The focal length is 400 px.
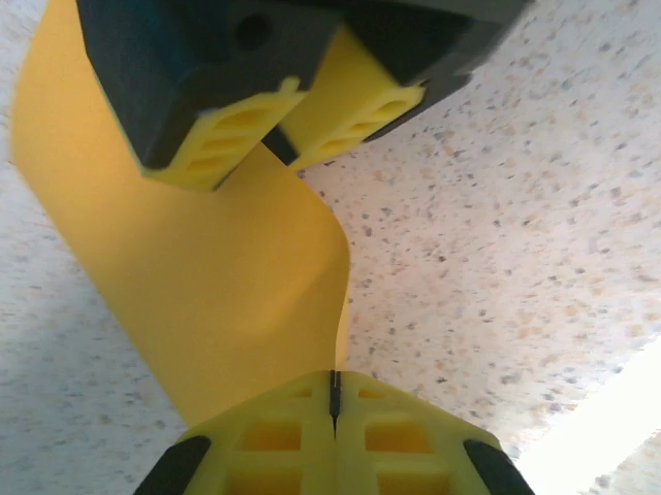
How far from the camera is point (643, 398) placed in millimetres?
120

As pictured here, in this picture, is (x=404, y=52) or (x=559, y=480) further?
(x=559, y=480)

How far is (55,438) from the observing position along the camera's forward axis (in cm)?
16.4

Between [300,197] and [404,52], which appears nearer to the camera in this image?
[404,52]

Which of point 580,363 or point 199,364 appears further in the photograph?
point 199,364

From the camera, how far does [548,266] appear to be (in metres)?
0.131

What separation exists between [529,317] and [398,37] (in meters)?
0.095

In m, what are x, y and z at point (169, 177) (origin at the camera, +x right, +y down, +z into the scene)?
(-0.039, -0.017, 0.098)

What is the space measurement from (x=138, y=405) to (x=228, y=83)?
141mm

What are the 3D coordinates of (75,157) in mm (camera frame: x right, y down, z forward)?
(-112, -40, 175)

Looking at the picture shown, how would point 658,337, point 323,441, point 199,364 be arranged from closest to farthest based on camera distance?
point 323,441 → point 658,337 → point 199,364

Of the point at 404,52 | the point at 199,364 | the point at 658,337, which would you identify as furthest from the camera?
the point at 199,364

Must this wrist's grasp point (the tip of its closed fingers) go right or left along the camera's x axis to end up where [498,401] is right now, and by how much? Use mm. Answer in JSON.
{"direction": "right", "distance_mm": 53}

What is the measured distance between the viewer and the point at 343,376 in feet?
0.280

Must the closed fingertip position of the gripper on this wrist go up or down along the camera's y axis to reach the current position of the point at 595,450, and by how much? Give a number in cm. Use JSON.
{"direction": "down", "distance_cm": 2.8}

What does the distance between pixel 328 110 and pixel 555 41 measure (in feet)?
0.309

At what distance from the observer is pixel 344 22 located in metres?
0.096

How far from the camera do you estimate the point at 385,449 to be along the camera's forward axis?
7.2 centimetres

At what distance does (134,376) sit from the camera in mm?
159

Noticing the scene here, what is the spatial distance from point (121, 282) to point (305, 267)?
80 mm

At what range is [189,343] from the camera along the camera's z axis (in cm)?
15.5

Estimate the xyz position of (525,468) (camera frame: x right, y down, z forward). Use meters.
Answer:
(0.061, 0.070, 0.125)

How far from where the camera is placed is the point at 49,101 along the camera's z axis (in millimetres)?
183

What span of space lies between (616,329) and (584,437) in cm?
3.5

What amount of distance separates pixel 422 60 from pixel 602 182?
3.39 inches

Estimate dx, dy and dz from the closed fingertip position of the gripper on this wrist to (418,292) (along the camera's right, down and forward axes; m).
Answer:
(0.029, -0.019, 0.046)

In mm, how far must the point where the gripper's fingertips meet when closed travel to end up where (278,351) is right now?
57
